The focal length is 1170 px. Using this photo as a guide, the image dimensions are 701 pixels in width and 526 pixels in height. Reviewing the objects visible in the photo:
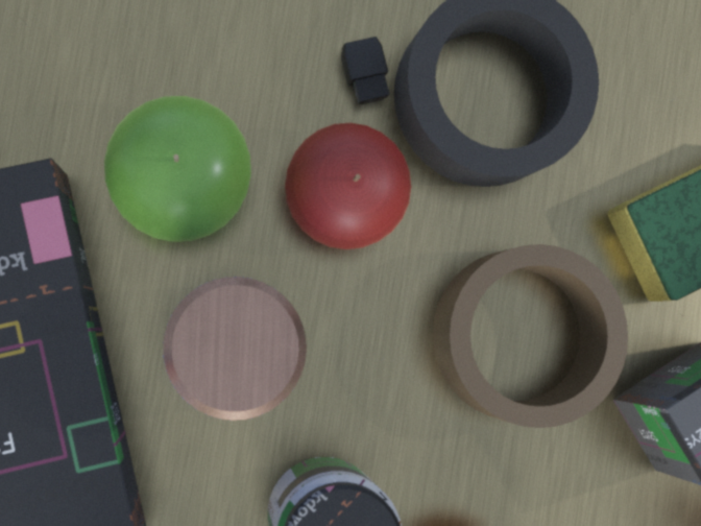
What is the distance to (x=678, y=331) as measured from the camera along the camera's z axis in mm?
690

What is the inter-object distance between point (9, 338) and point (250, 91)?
0.197 meters

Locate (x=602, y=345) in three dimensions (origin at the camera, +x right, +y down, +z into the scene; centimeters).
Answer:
(13.8, 4.5, 64.2)

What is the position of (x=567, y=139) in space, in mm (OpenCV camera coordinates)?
(118, -67, 638)

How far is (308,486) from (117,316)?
0.155 meters

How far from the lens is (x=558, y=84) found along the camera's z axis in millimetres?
664

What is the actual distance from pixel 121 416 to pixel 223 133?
16.8 cm

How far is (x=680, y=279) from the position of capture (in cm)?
65.1

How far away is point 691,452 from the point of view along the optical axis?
1.984ft

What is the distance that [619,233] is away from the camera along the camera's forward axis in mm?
682

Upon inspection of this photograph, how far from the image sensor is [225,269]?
2.162ft

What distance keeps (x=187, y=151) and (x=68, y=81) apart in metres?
0.109

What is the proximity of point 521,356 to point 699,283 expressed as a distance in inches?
4.25

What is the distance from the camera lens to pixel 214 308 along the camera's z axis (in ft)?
1.759

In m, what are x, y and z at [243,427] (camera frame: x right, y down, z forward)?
(-0.060, 0.092, 0.656)

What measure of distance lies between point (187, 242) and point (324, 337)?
9.4cm

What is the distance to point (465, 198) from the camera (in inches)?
26.70

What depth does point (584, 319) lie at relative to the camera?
0.670m
